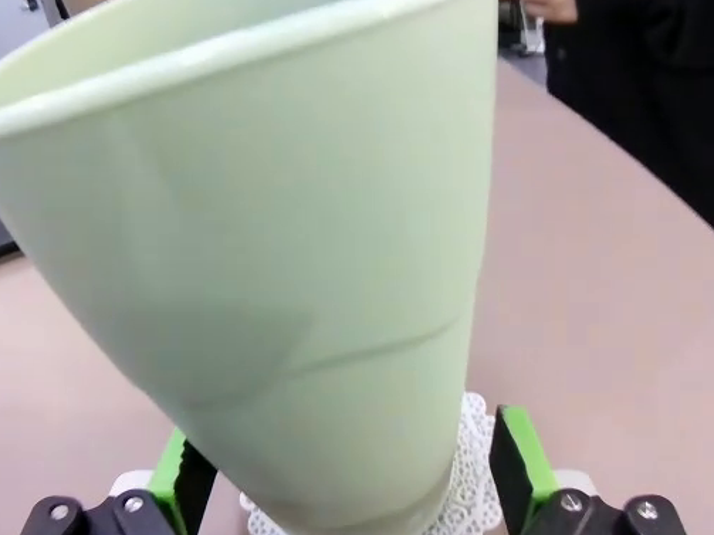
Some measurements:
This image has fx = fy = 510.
Compare the depth of the surface at column 70, row 446 and the surface at column 564, row 451; which is closer to the camera?
surface at column 564, row 451

Along the viewing direction, how far away is the surface at column 523, row 400? In inches, please. Digits only.
7.2

How far from the camera would you say the surface at column 679, row 175 is? In inches, please. Digits only.
18.3

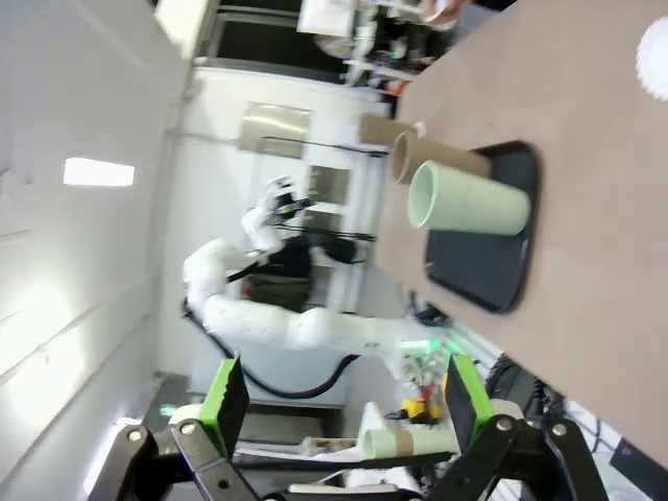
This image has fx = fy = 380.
Compare the depth of the mint cup at column 464, row 201 and the surface at column 194, row 377; which is closer to the camera?
mint cup at column 464, row 201

Along the viewing direction, how far away is the surface at column 260, row 92? In inches, please. Digits only.
167.8

How far from the camera would you say the surface at column 473, row 253 is? In inches, please. Digits only.
25.1

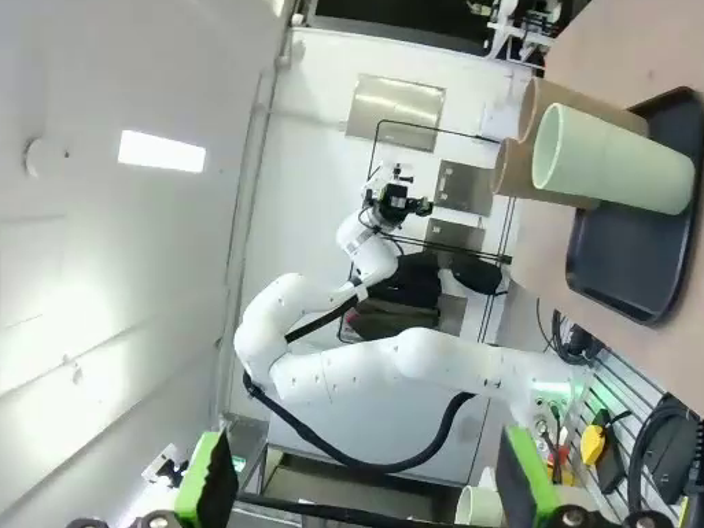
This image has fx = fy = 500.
Compare the depth of the surface at column 69, row 2 and the mint cup at column 612, row 165; which is closer to the camera?
mint cup at column 612, row 165

Along the viewing direction, how far away is the surface at column 69, row 353? In inches, please. Digits only.
84.7

How far from the camera would you say the surface at column 658, row 244 is? In inches, please. Digits only.
18.8

